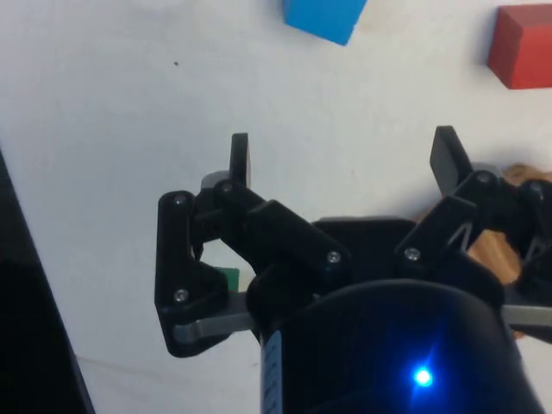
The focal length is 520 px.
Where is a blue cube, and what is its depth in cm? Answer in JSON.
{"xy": [330, 19], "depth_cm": 36.6}
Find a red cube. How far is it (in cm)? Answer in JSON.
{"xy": [520, 56], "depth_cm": 38.6}
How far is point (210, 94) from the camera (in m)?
0.454
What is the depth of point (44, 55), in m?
0.433
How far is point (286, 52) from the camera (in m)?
0.432
